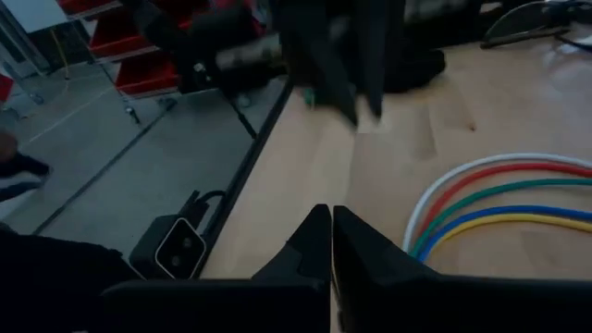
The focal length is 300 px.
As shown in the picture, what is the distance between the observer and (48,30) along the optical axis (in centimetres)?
401.3

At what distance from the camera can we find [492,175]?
10.44 inches

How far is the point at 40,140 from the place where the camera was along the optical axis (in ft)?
10.38

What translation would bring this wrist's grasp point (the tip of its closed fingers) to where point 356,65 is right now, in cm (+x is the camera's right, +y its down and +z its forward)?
(2.3, -8.0, 7.2)

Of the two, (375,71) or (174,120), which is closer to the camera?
(375,71)

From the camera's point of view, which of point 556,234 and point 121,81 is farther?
point 121,81

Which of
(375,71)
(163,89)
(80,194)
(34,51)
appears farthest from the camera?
(34,51)

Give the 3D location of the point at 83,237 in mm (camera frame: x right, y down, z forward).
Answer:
(-1202, 389, 1657)

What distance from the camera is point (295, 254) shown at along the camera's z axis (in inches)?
2.71

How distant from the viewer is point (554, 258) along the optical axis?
7.89 inches

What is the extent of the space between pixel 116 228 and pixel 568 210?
1887mm

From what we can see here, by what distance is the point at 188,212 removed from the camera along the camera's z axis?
0.880 ft

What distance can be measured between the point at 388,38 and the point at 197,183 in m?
1.72

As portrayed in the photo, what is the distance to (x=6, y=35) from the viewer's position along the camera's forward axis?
403.2 cm

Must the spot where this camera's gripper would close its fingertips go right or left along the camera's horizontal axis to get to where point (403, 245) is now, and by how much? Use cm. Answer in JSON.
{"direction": "right", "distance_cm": 7.1}

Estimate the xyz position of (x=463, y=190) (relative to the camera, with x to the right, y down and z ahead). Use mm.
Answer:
(143, 20, 261)

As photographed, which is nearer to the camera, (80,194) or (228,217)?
(228,217)

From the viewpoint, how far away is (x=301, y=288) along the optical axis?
0.04 m

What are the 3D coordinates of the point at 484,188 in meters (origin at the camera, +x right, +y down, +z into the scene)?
(0.158, 0.018, 0.257)

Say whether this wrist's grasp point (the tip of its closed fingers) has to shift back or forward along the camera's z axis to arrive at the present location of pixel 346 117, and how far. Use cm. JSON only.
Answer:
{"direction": "forward", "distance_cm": 7.2}

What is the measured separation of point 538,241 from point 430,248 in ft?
0.24

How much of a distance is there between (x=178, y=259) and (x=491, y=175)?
277 mm

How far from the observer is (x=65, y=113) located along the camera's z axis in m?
3.59

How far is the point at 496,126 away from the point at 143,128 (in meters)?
2.88

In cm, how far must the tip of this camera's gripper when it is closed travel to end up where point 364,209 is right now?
17.3

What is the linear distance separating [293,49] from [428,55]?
1.008ft

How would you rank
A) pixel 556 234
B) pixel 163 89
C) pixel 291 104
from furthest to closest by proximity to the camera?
pixel 163 89 → pixel 291 104 → pixel 556 234
